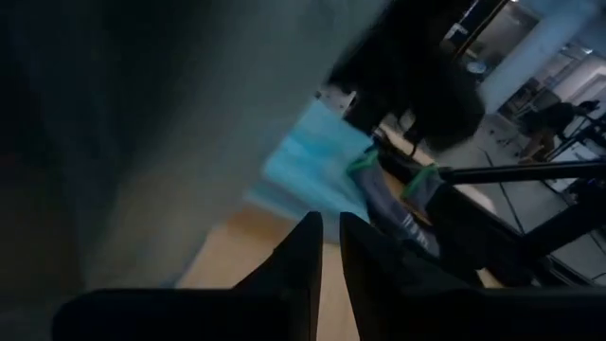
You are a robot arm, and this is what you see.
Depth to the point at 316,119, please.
43 cm
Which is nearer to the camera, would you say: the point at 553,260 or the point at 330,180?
the point at 330,180
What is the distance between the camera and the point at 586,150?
394 cm
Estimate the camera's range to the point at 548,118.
412 cm
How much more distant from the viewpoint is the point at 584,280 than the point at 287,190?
25 cm
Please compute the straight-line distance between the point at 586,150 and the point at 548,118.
59 cm
